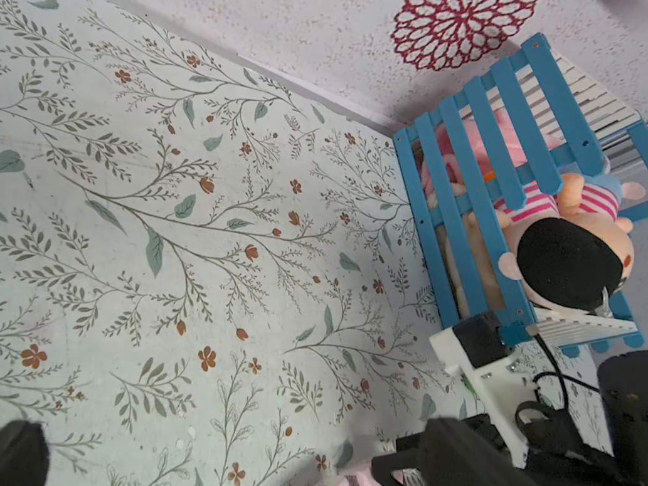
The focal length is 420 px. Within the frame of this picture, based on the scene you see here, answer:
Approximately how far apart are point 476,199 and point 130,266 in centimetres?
41.5

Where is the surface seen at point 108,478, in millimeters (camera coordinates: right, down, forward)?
(-140, 143, 265)

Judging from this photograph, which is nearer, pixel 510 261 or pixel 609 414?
pixel 609 414

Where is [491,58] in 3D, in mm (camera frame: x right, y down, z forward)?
(229, -245, 624)

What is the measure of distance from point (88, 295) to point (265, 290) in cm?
16.1

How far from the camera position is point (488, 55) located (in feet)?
2.03

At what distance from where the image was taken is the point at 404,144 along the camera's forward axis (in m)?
0.65

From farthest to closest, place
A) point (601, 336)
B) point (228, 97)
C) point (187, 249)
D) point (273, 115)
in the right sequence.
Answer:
1. point (601, 336)
2. point (273, 115)
3. point (228, 97)
4. point (187, 249)

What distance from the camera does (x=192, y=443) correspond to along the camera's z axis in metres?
0.31

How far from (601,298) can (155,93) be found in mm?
500

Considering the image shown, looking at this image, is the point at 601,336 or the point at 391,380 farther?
the point at 601,336

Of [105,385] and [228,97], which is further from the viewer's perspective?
[228,97]

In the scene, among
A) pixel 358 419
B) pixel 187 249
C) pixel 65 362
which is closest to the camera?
pixel 65 362

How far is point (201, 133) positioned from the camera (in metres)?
0.41

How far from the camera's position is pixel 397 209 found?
1.961 ft

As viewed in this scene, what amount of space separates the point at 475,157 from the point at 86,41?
0.47 m

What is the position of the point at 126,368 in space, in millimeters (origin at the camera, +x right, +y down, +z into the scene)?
(-144, 85, 293)

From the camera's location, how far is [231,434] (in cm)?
33.3

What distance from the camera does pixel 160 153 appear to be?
374 mm

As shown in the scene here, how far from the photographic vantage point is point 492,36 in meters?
0.59

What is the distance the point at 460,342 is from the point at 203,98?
32.9cm

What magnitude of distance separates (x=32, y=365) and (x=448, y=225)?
18.95 inches

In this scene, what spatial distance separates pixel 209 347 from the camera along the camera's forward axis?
13.52 inches
